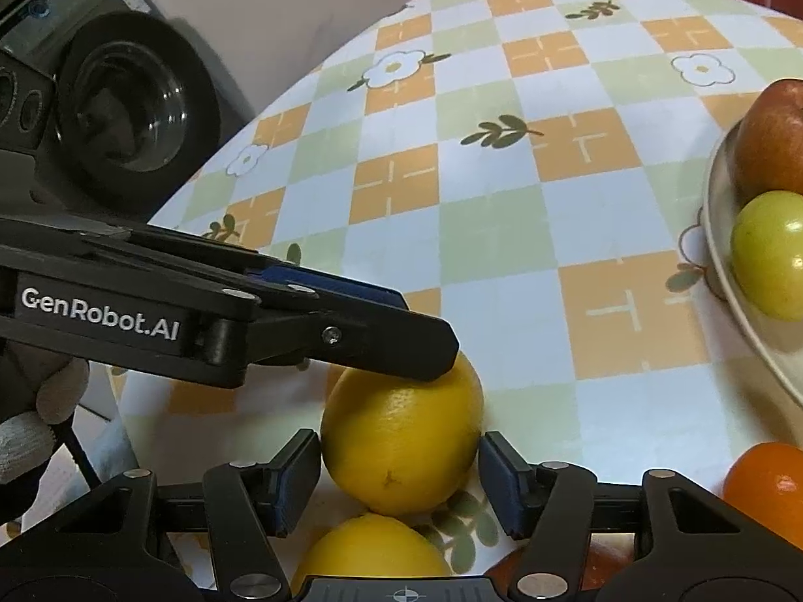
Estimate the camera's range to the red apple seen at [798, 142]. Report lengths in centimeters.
12.8cm
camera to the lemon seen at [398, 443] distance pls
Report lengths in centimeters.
12.6cm
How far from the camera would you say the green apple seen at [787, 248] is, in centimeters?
12.4cm
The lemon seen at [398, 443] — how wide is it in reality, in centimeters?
4.6cm
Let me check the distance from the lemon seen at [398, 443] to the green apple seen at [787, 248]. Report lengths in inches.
5.6in
